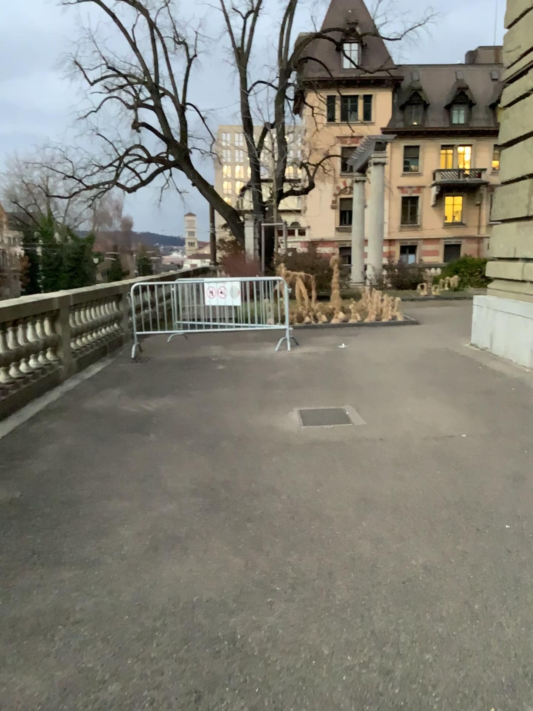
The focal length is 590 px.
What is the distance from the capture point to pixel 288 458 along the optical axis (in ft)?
14.3

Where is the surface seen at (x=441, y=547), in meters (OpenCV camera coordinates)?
(0.87, 0.99, 2.92)

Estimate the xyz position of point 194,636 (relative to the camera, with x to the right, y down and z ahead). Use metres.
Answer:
(-0.28, 1.14, 2.33)

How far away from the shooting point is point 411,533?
308 centimetres

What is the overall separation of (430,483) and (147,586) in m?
1.91

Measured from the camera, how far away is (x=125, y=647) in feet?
7.48

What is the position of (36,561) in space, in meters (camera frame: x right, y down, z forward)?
(-1.16, 1.08, 2.98)

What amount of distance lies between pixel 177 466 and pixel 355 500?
139 cm

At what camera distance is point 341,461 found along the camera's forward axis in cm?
424

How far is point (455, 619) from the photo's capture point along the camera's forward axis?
7.72 feet

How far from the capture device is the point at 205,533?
10.5 ft

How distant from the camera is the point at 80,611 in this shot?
2529 millimetres

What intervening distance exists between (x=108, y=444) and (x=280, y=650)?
2.96 meters

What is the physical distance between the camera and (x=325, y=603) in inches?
98.4

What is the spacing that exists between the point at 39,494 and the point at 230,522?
1384mm

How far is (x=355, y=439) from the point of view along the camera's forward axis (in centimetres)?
472
